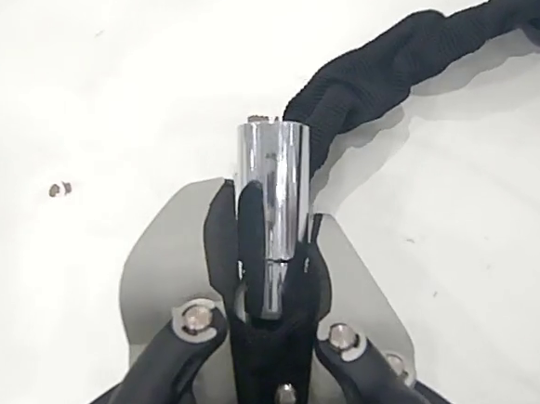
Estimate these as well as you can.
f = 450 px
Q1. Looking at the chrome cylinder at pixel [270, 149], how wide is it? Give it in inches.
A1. It's about 0.8 inches across.

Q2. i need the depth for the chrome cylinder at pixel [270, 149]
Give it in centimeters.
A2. Roughly 11.9 centimeters.

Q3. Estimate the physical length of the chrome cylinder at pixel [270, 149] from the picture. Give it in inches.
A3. It's 2.0 inches long.

